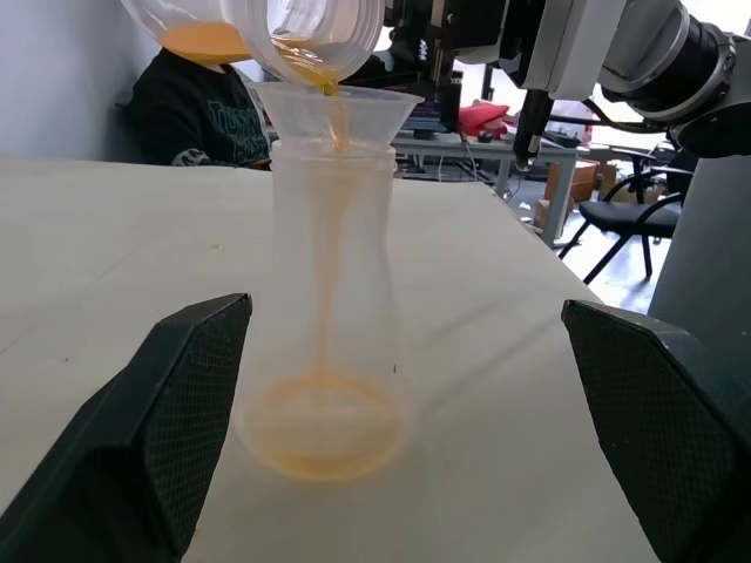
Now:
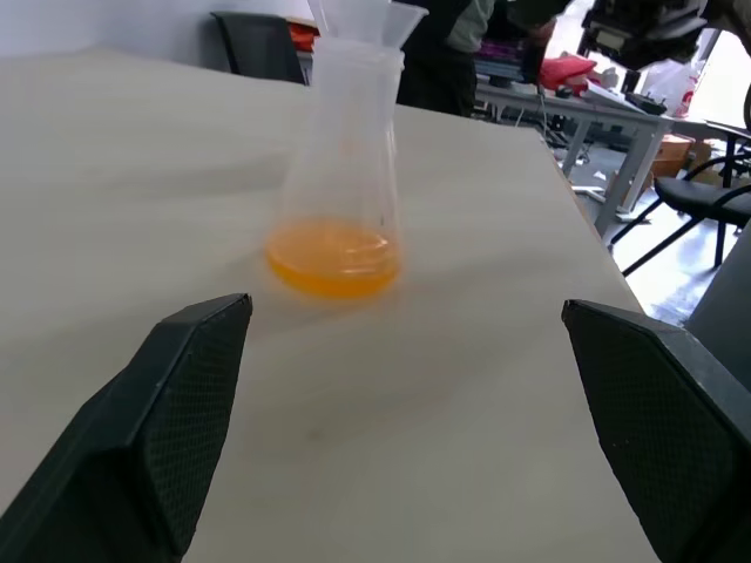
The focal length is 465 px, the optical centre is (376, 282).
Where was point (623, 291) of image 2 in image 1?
hidden
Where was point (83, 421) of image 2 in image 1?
on the gripper
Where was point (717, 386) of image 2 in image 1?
on the gripper
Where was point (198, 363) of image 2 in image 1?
on the gripper
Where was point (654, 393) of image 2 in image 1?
on the gripper
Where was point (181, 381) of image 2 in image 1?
on the gripper
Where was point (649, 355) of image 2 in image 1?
on the gripper
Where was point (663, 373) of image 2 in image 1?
on the gripper
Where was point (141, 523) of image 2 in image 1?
on the gripper
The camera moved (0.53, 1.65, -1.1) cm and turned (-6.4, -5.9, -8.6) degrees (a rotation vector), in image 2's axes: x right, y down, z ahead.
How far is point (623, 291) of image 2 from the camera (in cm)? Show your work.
In image 1: hidden, so can't triangulate
Depth by eye ≈ 34.1 cm
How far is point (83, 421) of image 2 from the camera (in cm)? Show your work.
In image 1: it moves with the camera, so can't triangulate
Depth by eye ≈ 5.8 cm
